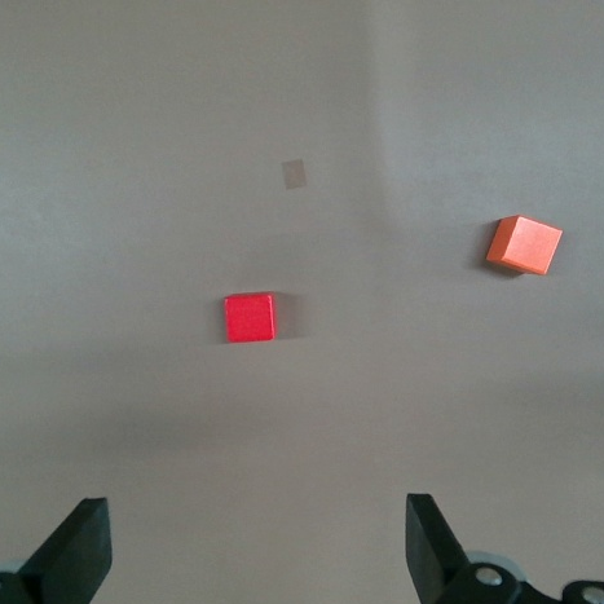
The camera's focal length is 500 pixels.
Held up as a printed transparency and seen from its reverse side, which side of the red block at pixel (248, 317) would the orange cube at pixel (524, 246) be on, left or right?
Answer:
left
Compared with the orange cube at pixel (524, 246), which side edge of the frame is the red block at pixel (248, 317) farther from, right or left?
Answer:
right
